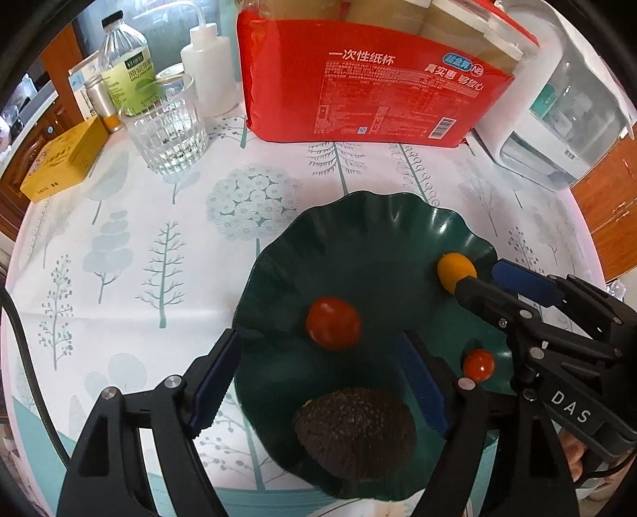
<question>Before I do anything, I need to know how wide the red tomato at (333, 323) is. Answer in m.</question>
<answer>approximately 0.035 metres</answer>
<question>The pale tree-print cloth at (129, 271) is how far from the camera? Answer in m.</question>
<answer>approximately 0.173 metres</answer>
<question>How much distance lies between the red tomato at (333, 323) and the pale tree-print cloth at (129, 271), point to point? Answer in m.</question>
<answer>approximately 0.182 metres</answer>
